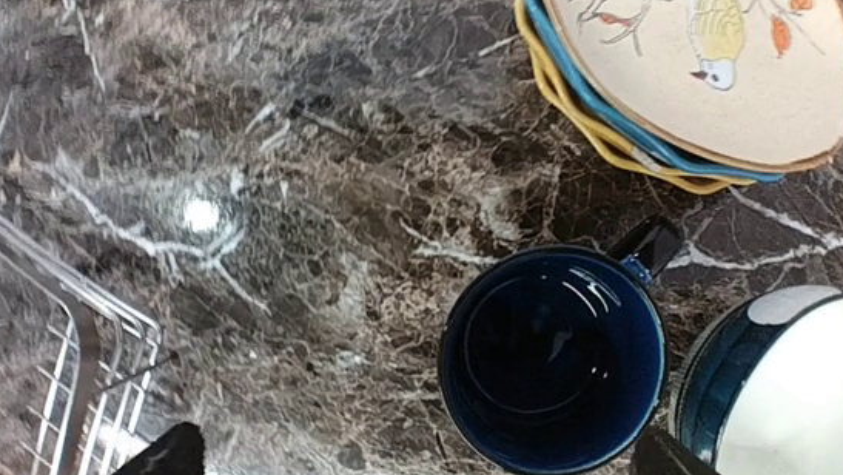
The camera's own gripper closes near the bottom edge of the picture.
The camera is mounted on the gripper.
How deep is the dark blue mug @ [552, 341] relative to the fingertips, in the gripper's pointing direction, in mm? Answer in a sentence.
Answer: Measured along the approach axis, the fingertips are short of the dark blue mug @ [552, 341] by 140 millimeters.
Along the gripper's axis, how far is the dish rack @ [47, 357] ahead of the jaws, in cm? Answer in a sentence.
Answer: For the fingertips to be even with the dish rack @ [47, 357], the arm must advance 15.1 centimeters.
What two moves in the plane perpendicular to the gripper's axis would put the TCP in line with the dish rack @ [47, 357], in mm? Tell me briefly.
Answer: It's 255 millimeters left and 138 millimeters down.
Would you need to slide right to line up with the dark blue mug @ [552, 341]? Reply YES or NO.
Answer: YES
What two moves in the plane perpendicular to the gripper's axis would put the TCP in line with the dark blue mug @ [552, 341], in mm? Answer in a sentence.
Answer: It's 69 millimeters right and 92 millimeters down in the gripper's frame.
